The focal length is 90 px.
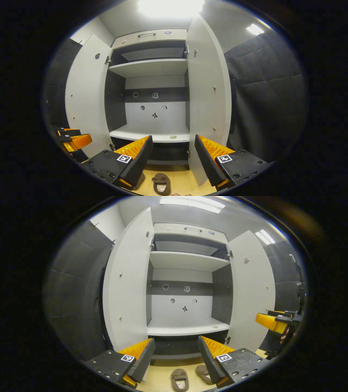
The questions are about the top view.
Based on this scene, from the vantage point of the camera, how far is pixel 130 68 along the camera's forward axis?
1.487ft

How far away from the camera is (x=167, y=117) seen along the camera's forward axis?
651 millimetres

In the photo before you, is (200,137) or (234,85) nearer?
(200,137)

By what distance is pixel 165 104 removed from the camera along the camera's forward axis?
0.65 metres

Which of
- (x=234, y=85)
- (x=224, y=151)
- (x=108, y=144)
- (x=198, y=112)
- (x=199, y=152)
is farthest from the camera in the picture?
(x=234, y=85)

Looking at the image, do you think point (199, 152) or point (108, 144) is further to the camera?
point (108, 144)

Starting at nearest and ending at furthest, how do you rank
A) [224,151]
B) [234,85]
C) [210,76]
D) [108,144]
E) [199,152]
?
1. [224,151]
2. [199,152]
3. [210,76]
4. [108,144]
5. [234,85]

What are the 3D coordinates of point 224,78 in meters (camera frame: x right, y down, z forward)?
(0.087, -0.042, 0.126)

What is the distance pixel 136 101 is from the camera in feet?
2.10

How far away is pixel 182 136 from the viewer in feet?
1.38

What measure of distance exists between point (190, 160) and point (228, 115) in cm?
39.2

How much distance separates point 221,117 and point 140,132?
473mm

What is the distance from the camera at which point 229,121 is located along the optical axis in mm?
125

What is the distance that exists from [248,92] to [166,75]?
793mm

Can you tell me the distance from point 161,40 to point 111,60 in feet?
1.13

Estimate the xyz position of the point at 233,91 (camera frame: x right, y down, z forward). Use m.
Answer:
(0.683, -0.109, 0.826)

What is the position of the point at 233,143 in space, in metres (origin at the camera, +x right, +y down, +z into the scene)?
(0.681, 0.564, 0.700)

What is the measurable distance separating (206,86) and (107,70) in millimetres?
541

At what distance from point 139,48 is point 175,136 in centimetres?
66.2

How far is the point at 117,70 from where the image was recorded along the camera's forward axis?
442mm

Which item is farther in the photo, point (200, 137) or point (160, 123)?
point (160, 123)

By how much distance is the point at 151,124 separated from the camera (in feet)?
2.11

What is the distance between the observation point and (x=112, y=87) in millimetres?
455
